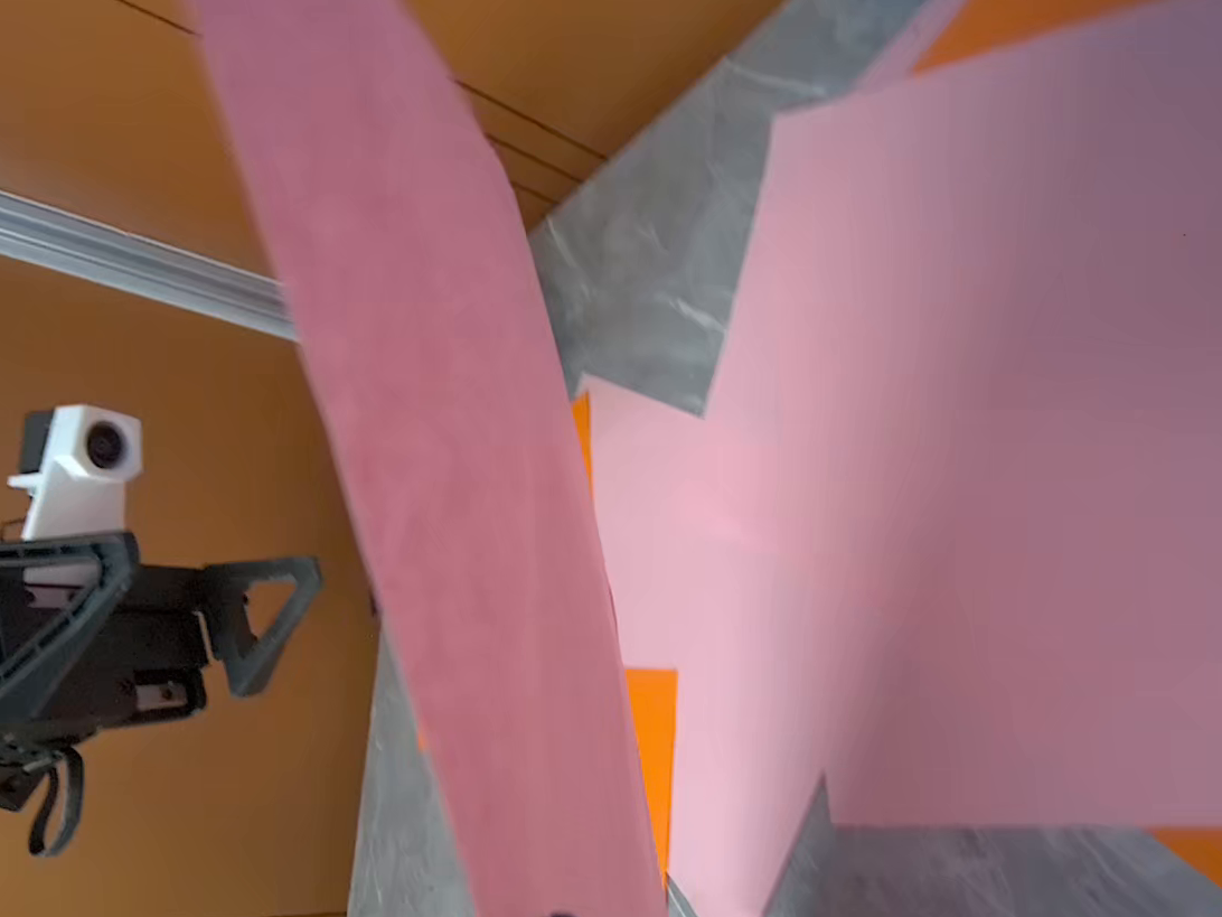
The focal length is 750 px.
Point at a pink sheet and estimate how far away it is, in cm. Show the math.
Location: (1125, 476)
Opposite edges: (1091, 25), (1212, 825)
Size in the image = √((1212 − 1091)² + (825 − 25)²) = 809 px
True size ≈ 26.2 cm
Distance from the camera = focal length × true size / size in the image = 750 × 26.2 / 809 = 24.3 cm
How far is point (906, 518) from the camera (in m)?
0.312
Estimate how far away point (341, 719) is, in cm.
87.2
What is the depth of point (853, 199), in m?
0.364
